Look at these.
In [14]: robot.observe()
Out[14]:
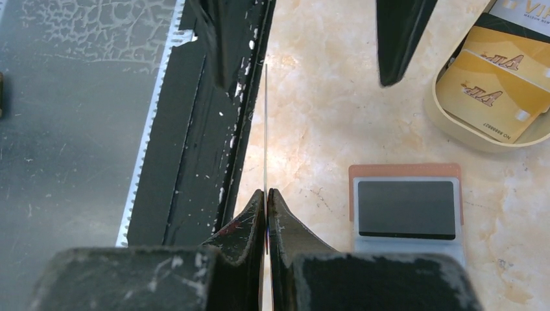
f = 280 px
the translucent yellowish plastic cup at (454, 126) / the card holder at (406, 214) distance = 0.090 m
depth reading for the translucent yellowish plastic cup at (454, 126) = 0.245 m
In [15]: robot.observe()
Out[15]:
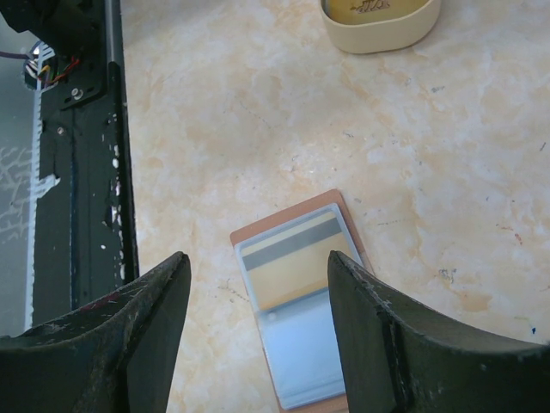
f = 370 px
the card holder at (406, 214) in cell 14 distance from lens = 0.265 m
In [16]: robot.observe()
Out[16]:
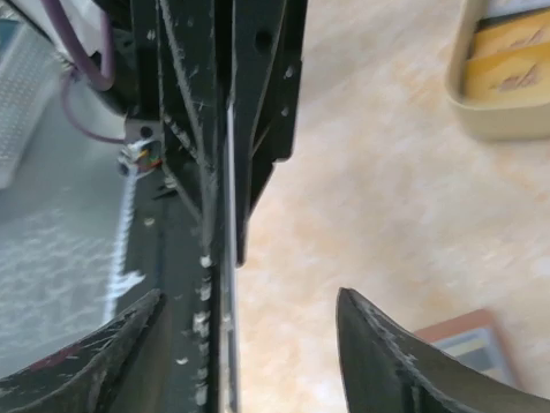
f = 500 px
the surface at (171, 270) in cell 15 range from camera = 0.119 m
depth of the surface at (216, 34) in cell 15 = 0.418 m
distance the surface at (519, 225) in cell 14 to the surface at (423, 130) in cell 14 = 0.118 m
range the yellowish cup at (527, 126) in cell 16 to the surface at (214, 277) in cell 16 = 0.278 m
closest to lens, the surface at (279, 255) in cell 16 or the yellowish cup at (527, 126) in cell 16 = the yellowish cup at (527, 126) in cell 16
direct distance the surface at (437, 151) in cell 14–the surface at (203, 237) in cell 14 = 0.269 m
